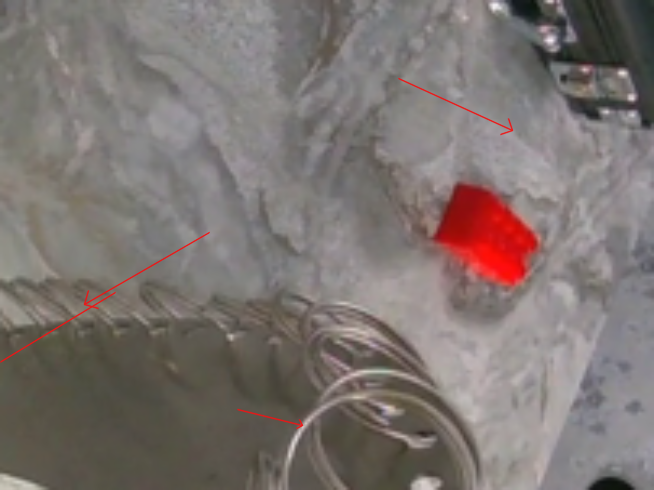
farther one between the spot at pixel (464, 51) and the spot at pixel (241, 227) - The spot at pixel (464, 51).
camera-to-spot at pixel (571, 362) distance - 25.6 in.
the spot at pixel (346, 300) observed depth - 16.7 in.
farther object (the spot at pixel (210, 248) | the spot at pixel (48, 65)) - The spot at pixel (210, 248).
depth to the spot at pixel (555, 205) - 22.4 in.
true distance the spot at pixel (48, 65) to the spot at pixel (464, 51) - 9.0 in.
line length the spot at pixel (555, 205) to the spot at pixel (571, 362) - 5.4 in.
